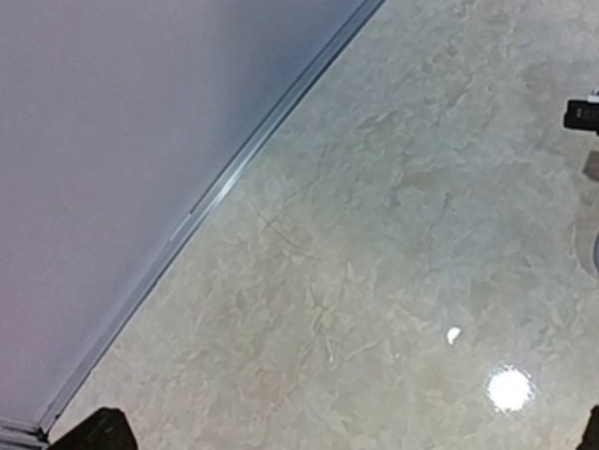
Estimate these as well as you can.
Is point (97, 353) set back farther from the camera than point (529, 377)?
[A] No
[B] Yes
[B] Yes
what depth is point (99, 263) at
[A] 39.7 centimeters
[B] 24.3 centimeters
[C] 64.7 centimeters
[C] 64.7 centimeters
Point (162, 158) vs point (348, 301), which is nearer the lens?
[A] point (348, 301)
[B] point (162, 158)
[A] point (348, 301)
How far off is point (161, 37) from whoever took this picture?
[A] 99.8 centimeters
[B] 55.4 centimeters
[B] 55.4 centimeters
Can you estimate how far point (97, 353) is from point (162, 158)?
[A] 27.4 centimeters
[B] 44.9 centimeters
[C] 16.6 centimeters
[D] 73.9 centimeters
[A] 27.4 centimeters
